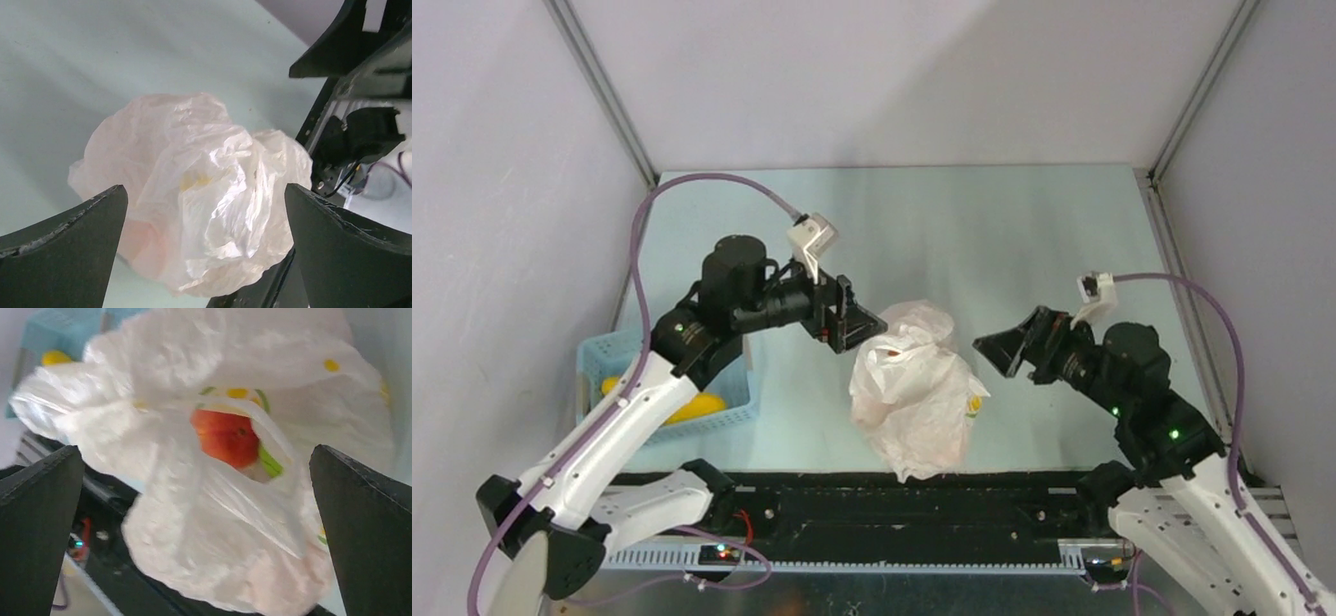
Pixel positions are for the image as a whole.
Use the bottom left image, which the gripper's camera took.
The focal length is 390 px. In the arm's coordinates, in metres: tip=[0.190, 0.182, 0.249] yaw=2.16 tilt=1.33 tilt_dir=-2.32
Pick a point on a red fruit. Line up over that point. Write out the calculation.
Red fruit: pixel (225, 436)
Where the gripper would land: (400, 505)
Offset right in the image: about -0.139 m
Offset up in the image: about 0.076 m
Image right, in the arm's axes = (cos(yaw), sin(yaw)) = (cos(2.16), sin(2.16)) = (-0.556, 0.831)
Image up, in the arm's axes = (-sin(yaw), cos(yaw)) = (-0.831, -0.556)
Move = offset right * image right + offset up * image up = -0.139 * (-0.556, 0.831) + 0.076 * (-0.831, -0.556) = (0.014, -0.158) m
New position = tip + move = (0.190, 0.182) + (0.014, -0.158) = (0.204, 0.024) m
Length of the move = sqrt(0.014^2 + (-0.158)^2) = 0.159 m
Lined up to begin with (within 0.02 m)? 0.159 >= 0.02, so no
